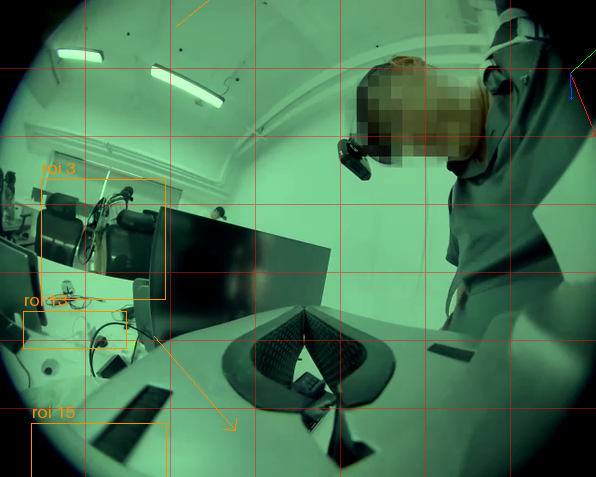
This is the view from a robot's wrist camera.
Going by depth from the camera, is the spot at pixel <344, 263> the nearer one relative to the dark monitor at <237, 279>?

no

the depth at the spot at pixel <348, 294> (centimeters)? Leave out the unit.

86.8

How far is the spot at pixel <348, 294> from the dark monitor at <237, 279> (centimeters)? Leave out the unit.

77.0

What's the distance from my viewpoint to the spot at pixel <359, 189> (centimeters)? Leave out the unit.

96.4

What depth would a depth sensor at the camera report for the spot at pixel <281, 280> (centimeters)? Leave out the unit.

43.8

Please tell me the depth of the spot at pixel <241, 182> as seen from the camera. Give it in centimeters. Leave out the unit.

247.5

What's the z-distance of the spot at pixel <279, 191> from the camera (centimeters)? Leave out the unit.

160.6

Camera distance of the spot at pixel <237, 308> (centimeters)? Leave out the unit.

33.3

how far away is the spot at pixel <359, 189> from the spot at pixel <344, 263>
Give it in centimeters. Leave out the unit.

55.3

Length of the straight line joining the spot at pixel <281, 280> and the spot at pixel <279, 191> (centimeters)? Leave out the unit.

137.0

